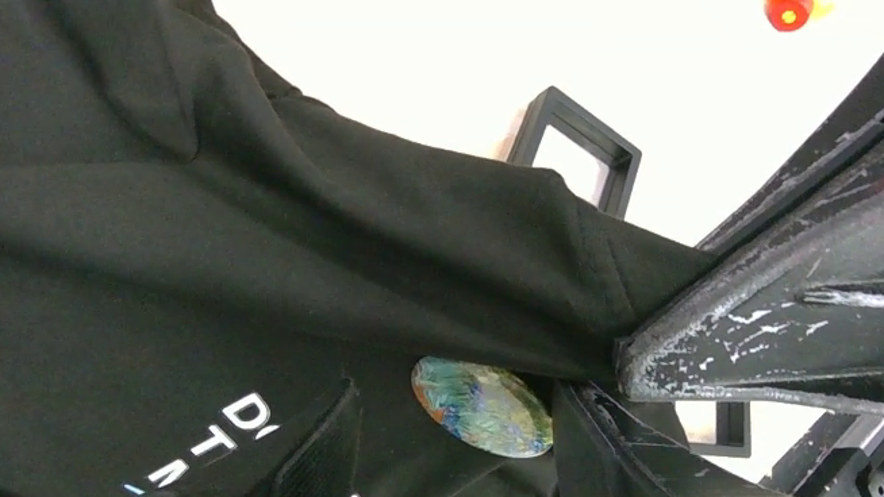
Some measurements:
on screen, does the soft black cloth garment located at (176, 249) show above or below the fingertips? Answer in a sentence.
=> The soft black cloth garment located at (176, 249) appears above the fingertips in the photo.
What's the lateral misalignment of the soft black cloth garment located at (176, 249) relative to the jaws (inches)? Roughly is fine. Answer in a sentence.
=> I need to move sideways to line up with the soft black cloth garment located at (176, 249), and the move is 3 inches left.
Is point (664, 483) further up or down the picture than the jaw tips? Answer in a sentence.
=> Point (664, 483) is further down in the picture.
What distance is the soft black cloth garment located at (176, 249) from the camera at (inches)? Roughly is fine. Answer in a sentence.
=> Relative to the camera, the soft black cloth garment located at (176, 249) sits at a depth of 7 inches.
